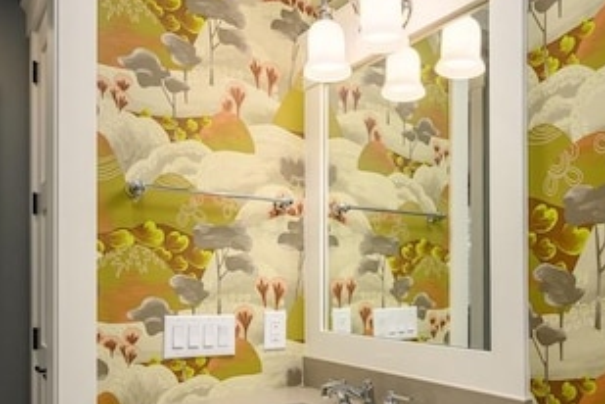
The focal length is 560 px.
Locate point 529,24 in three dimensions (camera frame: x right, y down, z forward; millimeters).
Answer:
(519, -393, 1269)

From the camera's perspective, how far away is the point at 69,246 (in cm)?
157

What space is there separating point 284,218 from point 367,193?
1.07 feet

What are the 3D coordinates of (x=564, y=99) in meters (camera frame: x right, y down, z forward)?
(0.57, -0.22, 1.18)

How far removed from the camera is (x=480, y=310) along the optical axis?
1284 mm

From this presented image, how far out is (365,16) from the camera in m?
1.50

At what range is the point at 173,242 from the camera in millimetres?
1719

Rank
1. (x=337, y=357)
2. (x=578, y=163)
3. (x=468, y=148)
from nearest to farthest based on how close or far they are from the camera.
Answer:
(x=578, y=163) < (x=468, y=148) < (x=337, y=357)

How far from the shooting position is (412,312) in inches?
59.5

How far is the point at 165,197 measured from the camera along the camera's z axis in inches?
68.0

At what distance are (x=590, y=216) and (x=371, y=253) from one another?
71cm

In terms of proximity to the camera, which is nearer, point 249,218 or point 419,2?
point 419,2

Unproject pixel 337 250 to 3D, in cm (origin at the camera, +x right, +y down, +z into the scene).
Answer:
(12, 16, 180)

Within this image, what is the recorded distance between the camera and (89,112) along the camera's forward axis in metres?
1.64

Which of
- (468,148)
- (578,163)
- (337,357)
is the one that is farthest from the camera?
(337,357)

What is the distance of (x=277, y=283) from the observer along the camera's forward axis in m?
1.86

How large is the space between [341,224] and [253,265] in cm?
32

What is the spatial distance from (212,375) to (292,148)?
2.62ft

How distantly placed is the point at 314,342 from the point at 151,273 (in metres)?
0.56

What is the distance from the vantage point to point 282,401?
5.32 feet

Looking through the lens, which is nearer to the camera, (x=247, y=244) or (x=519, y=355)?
(x=519, y=355)

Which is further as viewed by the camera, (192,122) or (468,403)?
(192,122)

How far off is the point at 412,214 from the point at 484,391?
54 cm
